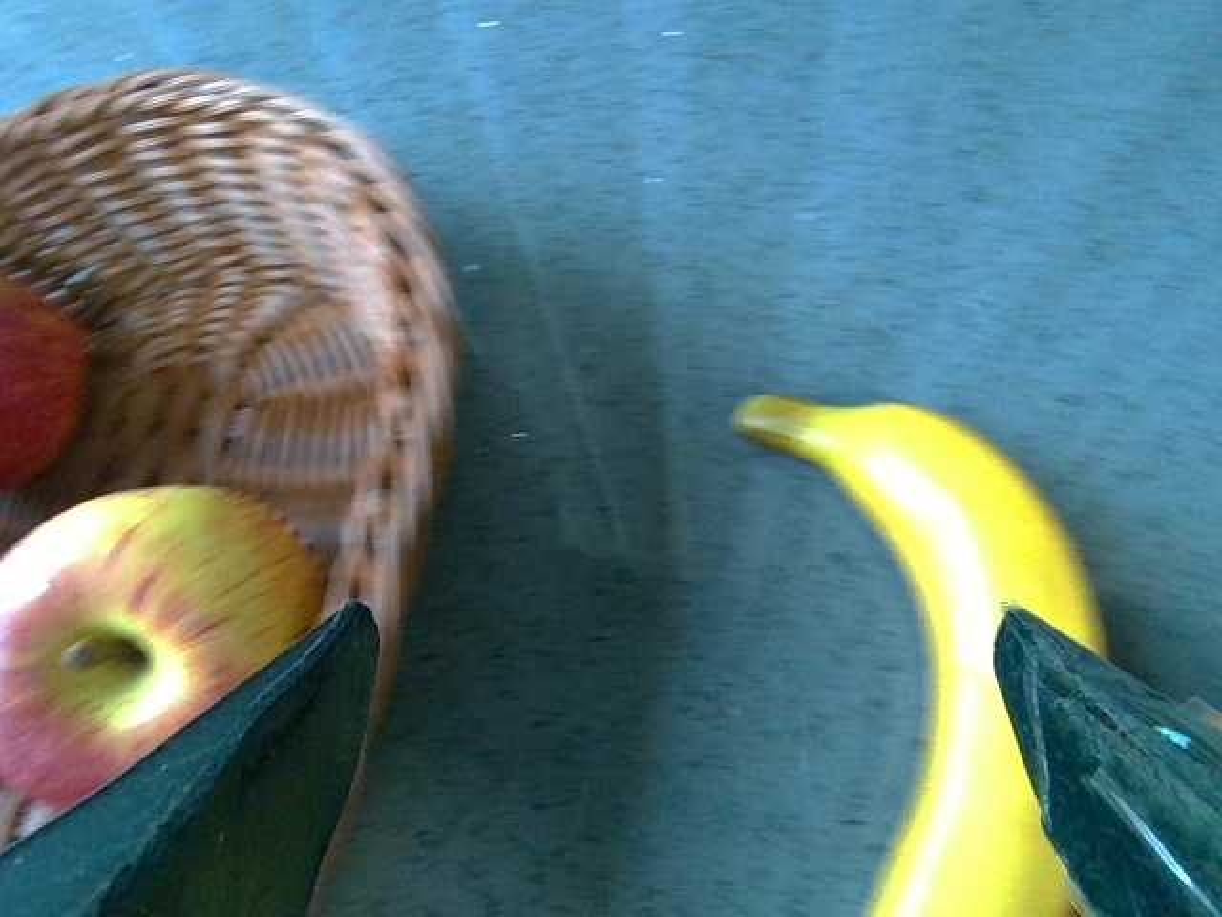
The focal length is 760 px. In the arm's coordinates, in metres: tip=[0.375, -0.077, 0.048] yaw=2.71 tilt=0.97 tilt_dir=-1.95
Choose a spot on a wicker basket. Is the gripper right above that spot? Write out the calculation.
Wicker basket: pixel (239, 249)
Spot straight below the gripper: (660, 736)
Gap right in the picture ≈ -0.154 m
Gap up in the picture ≈ 0.166 m
Picture right, in the arm's axes = (cos(yaw), sin(yaw)) = (cos(2.71), sin(2.71)) = (-0.908, 0.418)
Picture up, in the arm's axes = (-sin(yaw), cos(yaw)) = (-0.418, -0.908)
Move = gap right × picture right + gap up × picture up = -0.154 × (-0.908, 0.418) + 0.166 × (-0.418, -0.908) = (0.070, -0.215) m
Target = tip + move = (0.375, -0.077) + (0.070, -0.215) = (0.445, -0.292) m
Length of the move = √(0.070² + (-0.215)²) = 0.226 m
Lined up (within 0.02 m)? 0.226 ≥ 0.02, so no
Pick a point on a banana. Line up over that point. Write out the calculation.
Banana: pixel (978, 543)
Spot straight below the gripper: (660, 736)
Gap right in the picture ≈ 0.081 m
Gap up in the picture ≈ 0.042 m
Picture right, in the arm's axes = (cos(yaw), sin(yaw)) = (cos(2.71), sin(2.71)) = (-0.908, 0.418)
Picture up, in the arm's axes = (-sin(yaw), cos(yaw)) = (-0.418, -0.908)
Move = gap right × picture right + gap up × picture up = 0.081 × (-0.908, 0.418) + 0.042 × (-0.418, -0.908) = (-0.091, -0.004) m
Target = tip + move = (0.375, -0.077) + (-0.091, -0.004) = (0.284, -0.081) m
Length of the move = √((-0.091)² + (-0.004)²) = 0.091 m
Lined up before the move (within 0.02 m)? 0.091 ≥ 0.02, so no
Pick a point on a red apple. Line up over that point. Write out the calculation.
Red apple: pixel (44, 358)
Spot straight below the gripper: (660, 736)
Gap right in the picture ≈ -0.185 m
Gap up in the picture ≈ 0.100 m
Picture right, in the arm's axes = (cos(yaw), sin(yaw)) = (cos(2.71), sin(2.71)) = (-0.908, 0.418)
Picture up, in the arm's axes = (-sin(yaw), cos(yaw)) = (-0.418, -0.908)
Move = gap right × picture right + gap up × picture up = -0.185 × (-0.908, 0.418) + 0.100 × (-0.418, -0.908) = (0.126, -0.168) m
Target = tip + move = (0.375, -0.077) + (0.126, -0.168) = (0.501, -0.245) m
Length of the move = √(0.126² + (-0.168)²) = 0.210 m
Lined up before the move (within 0.02 m)? 0.210 ≥ 0.02, so no
